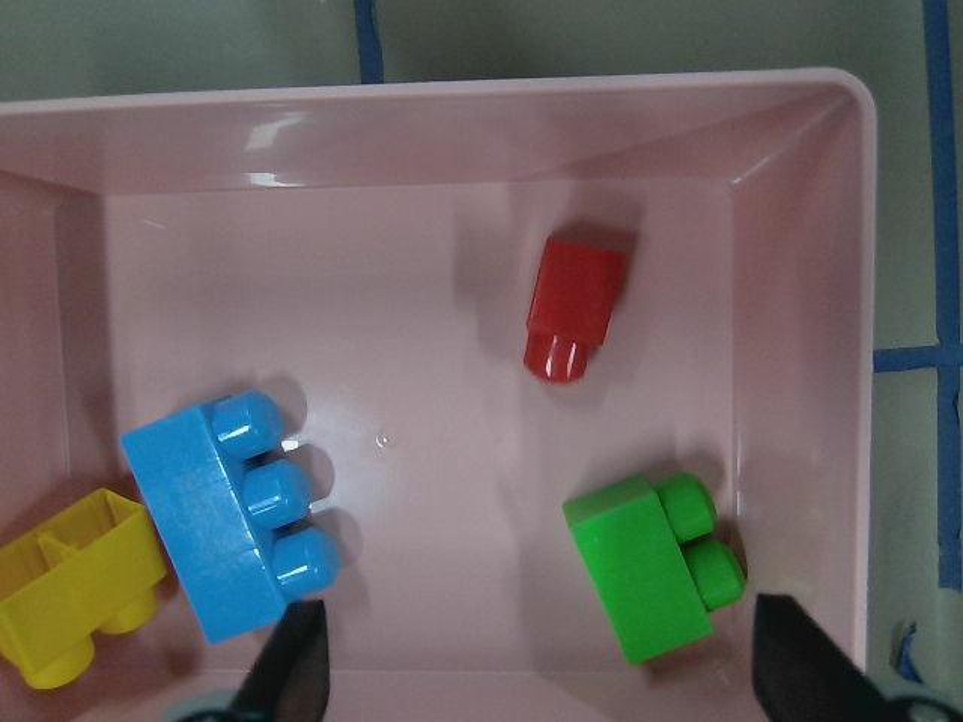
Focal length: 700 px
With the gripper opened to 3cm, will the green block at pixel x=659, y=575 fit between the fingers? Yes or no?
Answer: no
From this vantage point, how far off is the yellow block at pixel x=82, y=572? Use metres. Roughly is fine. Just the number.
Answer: 0.27
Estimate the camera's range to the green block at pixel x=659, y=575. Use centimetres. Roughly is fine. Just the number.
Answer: 28
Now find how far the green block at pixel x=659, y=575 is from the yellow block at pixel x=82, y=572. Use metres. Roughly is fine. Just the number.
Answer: 0.23
